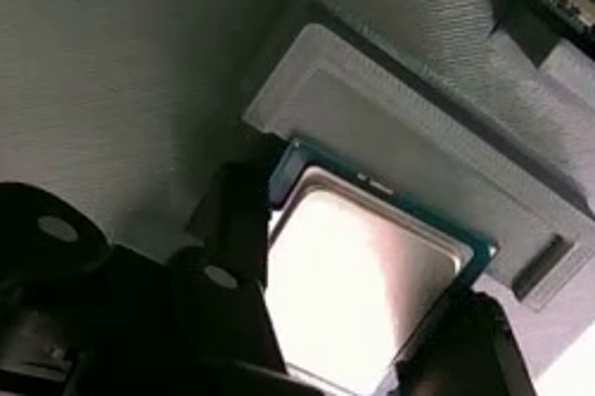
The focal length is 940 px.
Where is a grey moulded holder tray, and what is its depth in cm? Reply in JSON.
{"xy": [335, 93], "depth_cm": 13.5}
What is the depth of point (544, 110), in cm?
14.5
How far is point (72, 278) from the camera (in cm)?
10.5
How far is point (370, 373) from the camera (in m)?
0.158
